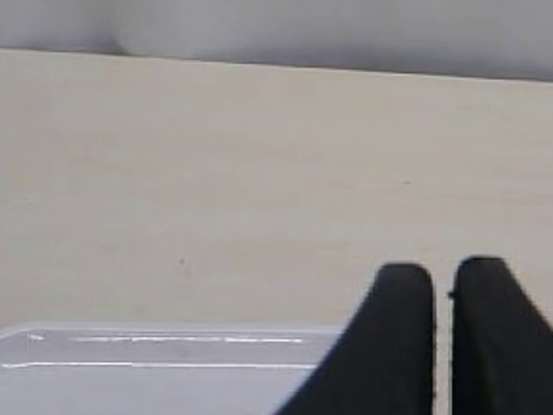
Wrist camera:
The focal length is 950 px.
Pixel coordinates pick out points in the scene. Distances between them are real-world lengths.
* **measured distance the spot at (398, 305) to the spot at (323, 303):** 37.5 cm
* **nearer of the spot at (398, 305) and the spot at (412, 196):** The spot at (398, 305)
* **Euclidean distance the spot at (338, 74) to the spot at (528, 394):** 61.6 cm
* **depth margin the spot at (338, 74) over the spot at (323, 303):** 21.3 cm
* **the spot at (47, 111) distance to camera:** 65.4 cm
* **Euclidean the spot at (47, 111)–the spot at (158, 229):** 16.6 cm
* **camera range gap the spot at (158, 229) over the spot at (528, 394):** 45.2 cm
